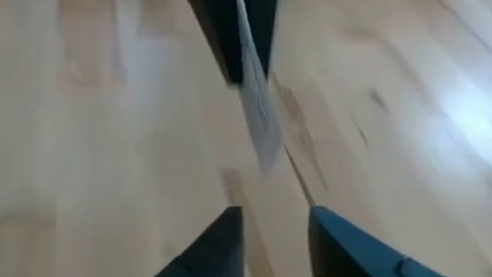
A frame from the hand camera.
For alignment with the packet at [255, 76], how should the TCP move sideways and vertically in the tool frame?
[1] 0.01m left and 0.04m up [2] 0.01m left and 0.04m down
[1]
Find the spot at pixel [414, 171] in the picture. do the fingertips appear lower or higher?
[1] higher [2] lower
[2]
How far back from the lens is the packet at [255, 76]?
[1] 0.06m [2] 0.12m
[2]
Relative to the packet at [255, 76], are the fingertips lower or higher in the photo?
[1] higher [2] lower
[2]
